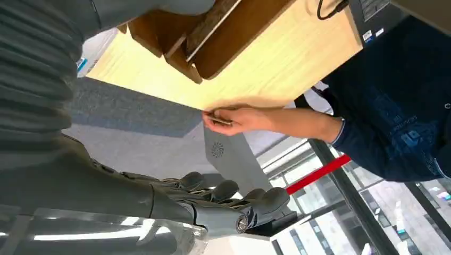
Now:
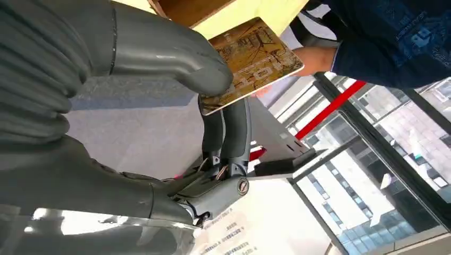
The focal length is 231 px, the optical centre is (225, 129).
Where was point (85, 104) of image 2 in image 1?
[82, 119]
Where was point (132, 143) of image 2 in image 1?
[119, 164]
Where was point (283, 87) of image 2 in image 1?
[278, 136]
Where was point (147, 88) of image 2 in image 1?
[146, 115]
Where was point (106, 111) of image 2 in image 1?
[100, 130]
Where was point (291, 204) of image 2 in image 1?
out of view
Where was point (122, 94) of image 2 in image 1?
[121, 117]
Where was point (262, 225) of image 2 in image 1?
out of view
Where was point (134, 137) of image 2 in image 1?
[122, 159]
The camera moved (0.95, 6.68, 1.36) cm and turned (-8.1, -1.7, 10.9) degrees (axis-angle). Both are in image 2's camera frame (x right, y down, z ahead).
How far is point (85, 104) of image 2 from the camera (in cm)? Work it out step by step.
Same point in image 1: (82, 119)
Lens distortion: small
Without the rotation = (82, 119) rotated by (8.1, 1.7, -10.9) degrees = (88, 113)
Shift in y = 113 - 104 = 9 px, too small to triangulate
Depth by eye ≈ 149.8 cm
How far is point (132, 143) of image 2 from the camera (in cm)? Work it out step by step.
Same point in image 1: (119, 164)
Lens distortion: small
Without the rotation = (119, 164) rotated by (8.1, 1.7, -10.9) degrees = (134, 149)
Shift in y = 149 - 143 = 6 px, too small to triangulate
Depth by eye ≈ 217.4 cm
